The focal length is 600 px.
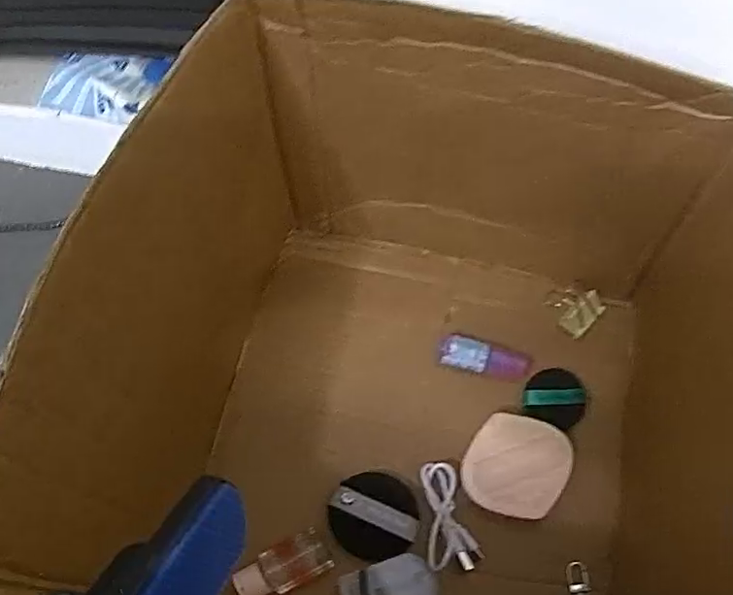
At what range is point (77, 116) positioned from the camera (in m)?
0.414

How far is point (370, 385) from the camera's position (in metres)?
0.376

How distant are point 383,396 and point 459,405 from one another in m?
0.048

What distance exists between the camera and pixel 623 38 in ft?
0.795

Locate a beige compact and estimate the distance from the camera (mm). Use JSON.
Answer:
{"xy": [517, 467], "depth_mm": 334}

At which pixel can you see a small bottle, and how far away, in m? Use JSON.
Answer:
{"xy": [281, 564], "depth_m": 0.314}

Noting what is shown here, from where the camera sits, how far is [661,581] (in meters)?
0.239

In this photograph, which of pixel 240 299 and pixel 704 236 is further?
pixel 240 299

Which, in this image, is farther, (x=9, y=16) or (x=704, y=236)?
(x=9, y=16)

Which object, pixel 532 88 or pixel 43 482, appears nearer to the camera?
pixel 43 482

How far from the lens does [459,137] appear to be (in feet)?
1.049

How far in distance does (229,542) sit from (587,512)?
0.286 metres

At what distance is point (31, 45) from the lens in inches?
16.73

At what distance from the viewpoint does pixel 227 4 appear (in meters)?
0.259

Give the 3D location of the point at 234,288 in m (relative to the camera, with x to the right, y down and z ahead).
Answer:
(-0.080, -0.005, 0.356)

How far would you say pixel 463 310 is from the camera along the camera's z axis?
39.5 cm

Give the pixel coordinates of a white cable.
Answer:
(449,530)

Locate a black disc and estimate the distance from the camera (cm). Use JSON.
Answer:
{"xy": [374, 513], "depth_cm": 32.7}

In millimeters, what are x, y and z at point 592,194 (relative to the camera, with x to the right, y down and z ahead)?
(127, -59, 321)

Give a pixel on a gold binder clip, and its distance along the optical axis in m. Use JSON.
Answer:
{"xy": [577, 311], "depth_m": 0.389}

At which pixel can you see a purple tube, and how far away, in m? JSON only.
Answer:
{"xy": [483, 357], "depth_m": 0.369}

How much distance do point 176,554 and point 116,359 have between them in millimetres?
176

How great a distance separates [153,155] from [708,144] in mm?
262
